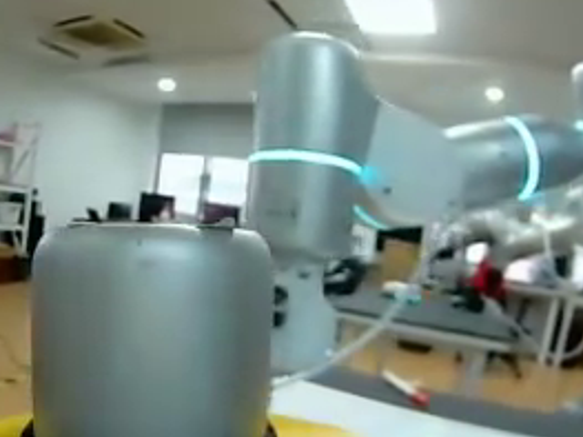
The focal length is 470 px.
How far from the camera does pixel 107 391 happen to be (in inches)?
2.93

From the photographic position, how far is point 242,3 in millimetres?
3320

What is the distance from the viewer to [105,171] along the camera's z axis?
546.1 centimetres

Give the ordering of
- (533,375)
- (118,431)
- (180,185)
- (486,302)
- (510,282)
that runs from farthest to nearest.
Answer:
(180,185) > (510,282) > (533,375) > (486,302) > (118,431)

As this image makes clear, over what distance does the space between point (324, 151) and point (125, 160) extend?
578.6cm

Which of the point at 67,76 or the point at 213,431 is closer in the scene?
the point at 213,431

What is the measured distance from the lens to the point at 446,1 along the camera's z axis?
9.582 ft

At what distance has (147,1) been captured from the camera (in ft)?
10.793

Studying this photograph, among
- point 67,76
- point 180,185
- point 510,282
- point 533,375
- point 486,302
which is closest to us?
point 486,302

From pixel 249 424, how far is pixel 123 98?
20.084ft

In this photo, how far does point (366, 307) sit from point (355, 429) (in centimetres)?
120.7

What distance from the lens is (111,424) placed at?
0.074 metres

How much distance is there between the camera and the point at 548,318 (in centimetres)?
432.9

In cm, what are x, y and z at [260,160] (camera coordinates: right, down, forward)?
(-2.5, -4.7, 38.6)

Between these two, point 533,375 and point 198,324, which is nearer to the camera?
point 198,324

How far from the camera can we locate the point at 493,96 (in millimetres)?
4350

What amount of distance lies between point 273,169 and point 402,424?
17.90 inches

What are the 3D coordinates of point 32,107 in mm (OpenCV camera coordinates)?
(-2827, -1271, 4547)

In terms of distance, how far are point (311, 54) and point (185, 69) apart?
480.8cm

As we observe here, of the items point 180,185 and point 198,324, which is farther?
point 180,185

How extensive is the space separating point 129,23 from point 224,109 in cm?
200.6

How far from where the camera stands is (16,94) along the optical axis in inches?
171.73

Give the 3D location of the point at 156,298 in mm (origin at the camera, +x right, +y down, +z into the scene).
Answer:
(-23, 14, 78)
